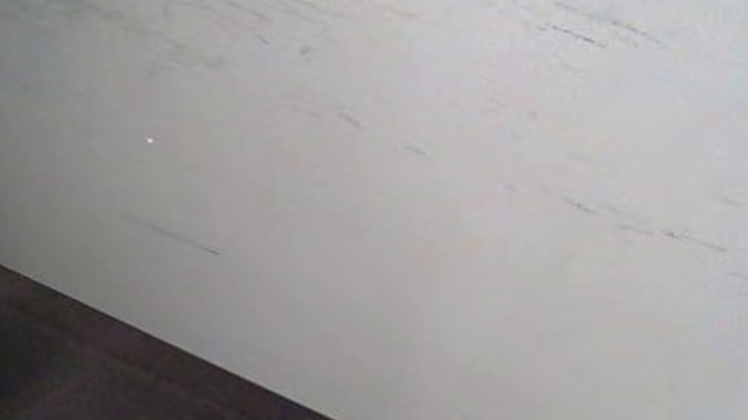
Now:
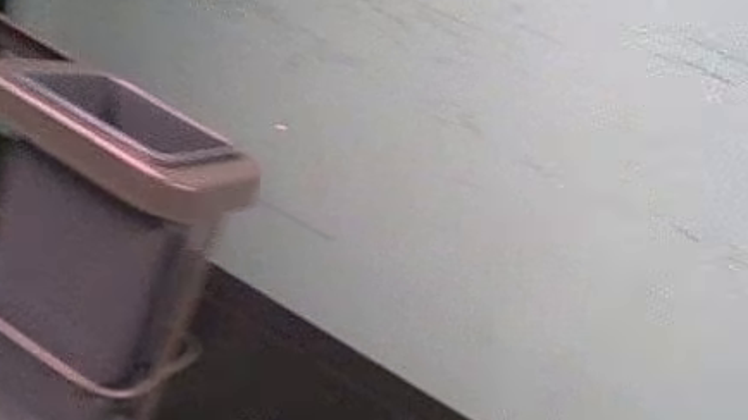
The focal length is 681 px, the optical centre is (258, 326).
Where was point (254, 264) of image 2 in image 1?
[142, 291]
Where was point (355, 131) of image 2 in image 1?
[228, 136]
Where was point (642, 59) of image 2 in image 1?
[509, 29]
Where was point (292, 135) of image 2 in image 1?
[162, 147]
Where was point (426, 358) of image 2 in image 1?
[336, 370]
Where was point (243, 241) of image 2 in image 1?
[125, 268]
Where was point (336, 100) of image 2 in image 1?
[204, 105]
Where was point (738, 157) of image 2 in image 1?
[619, 121]
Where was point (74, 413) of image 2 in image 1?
out of view
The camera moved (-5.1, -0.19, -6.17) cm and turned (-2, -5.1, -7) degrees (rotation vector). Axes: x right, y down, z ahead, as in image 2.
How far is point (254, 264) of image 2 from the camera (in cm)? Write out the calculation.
Same point in image 1: (142, 291)
Lens distortion: small
With the camera's turn undone = (142, 291) rotated by (2, 5.1, 7) degrees = (210, 258)
Disparity in x = 210 - 254 = -44 px
Pixels from centre = 210 - 258 = -48 px
Depth = (focal length * move right - pixels from centre * move ahead) / disparity = (681 * (-5.1) - (-48) * (-6.17)) / (-44) = (-3473.1 - 296.16) / (-44) = -3769.26 / (-44) = 85.7 cm
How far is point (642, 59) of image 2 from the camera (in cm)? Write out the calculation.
Same point in image 1: (509, 29)
Lens distortion: small
With the camera's turn undone = (509, 29) rotated by (2, 5.1, 7) degrees = (623, 26)
Disparity in y = 26 - 59 = -33 px
Pixels from centre = 26 - 326 = -300 px
Depth = (focal length * move down - pixels from centre * move ahead) / disparity = (681 * (-0.19) - (-300) * (-6.17)) / (-33) = (-129.39 - 1851) / (-33) = -1980.39 / (-33) = 60.0 cm
